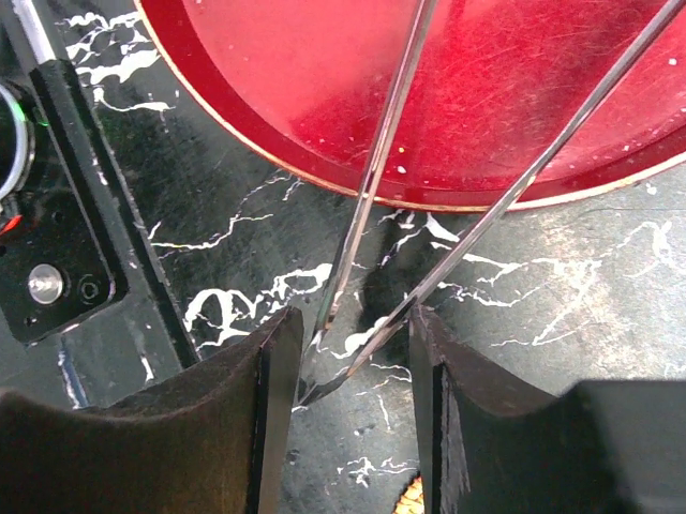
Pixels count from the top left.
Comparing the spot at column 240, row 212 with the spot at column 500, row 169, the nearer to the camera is the spot at column 500, row 169.
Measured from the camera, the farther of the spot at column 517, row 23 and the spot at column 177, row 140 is the spot at column 177, row 140.
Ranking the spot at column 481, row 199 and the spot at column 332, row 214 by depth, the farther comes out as the spot at column 332, row 214.
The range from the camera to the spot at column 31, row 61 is 0.246 metres.
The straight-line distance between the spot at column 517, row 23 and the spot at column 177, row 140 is 0.158 metres.
